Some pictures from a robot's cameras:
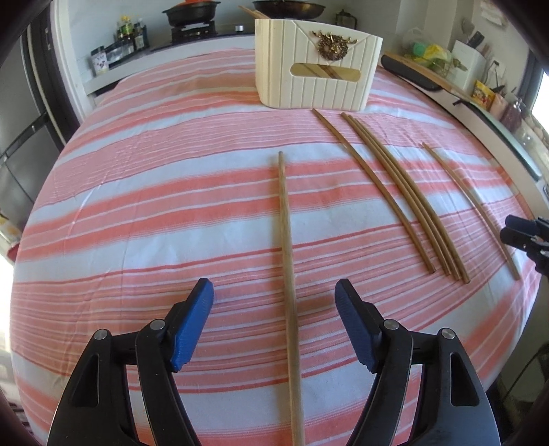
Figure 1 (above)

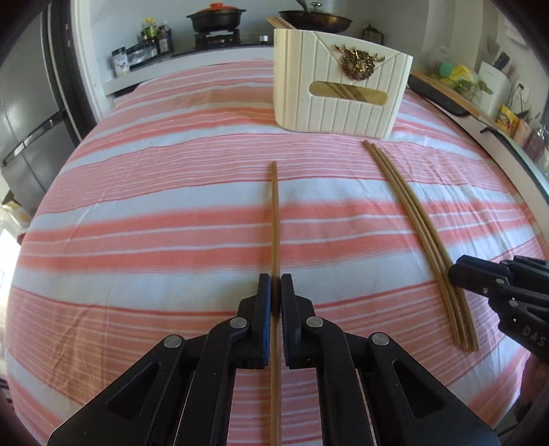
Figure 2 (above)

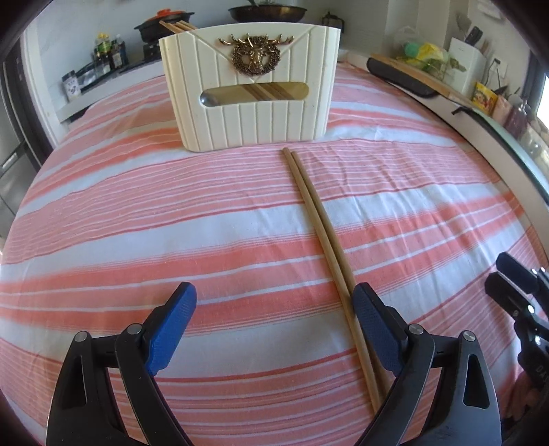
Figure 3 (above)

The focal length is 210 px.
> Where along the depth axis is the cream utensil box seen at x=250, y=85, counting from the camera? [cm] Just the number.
15.2
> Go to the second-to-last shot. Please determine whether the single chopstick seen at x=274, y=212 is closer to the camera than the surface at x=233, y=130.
Yes
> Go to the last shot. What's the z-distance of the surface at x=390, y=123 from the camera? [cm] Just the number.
25.2
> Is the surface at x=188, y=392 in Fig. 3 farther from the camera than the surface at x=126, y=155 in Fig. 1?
No
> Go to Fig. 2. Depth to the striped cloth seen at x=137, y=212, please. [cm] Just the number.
15.5
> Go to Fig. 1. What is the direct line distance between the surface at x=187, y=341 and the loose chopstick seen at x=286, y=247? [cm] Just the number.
8.6
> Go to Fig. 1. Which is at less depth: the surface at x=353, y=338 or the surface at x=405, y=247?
surface at x=353, y=338
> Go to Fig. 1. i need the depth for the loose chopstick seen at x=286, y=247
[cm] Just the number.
13.9
